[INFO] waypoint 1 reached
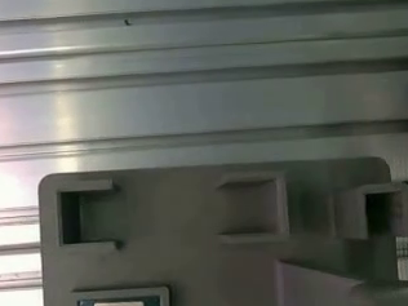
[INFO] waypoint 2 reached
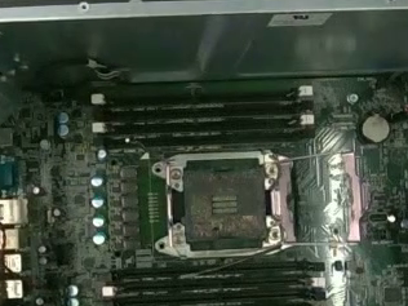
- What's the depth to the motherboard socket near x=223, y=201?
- 0.375 m
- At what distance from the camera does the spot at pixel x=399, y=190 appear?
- 0.393 m
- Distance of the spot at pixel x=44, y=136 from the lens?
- 0.371 m
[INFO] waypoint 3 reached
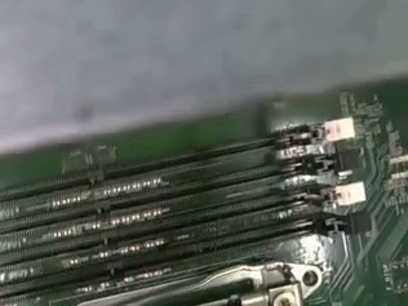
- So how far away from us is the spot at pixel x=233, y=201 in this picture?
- 0.177 m
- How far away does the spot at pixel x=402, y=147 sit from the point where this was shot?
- 0.192 m
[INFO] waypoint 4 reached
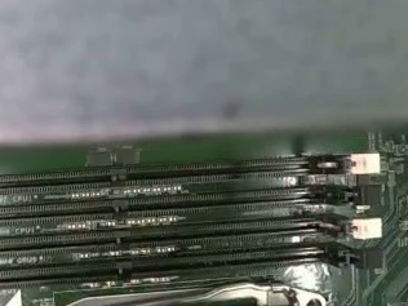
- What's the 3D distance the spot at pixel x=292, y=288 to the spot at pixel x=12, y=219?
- 0.099 m
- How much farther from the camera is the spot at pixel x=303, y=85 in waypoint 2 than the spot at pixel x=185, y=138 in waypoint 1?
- 0.052 m
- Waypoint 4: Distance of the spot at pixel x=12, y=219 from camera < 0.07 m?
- nope
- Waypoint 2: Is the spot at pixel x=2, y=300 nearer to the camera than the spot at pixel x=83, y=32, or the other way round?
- the spot at pixel x=83, y=32
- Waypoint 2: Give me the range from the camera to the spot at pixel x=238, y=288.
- 0.369 m
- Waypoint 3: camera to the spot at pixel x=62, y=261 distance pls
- 0.166 m
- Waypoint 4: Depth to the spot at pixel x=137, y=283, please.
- 0.171 m
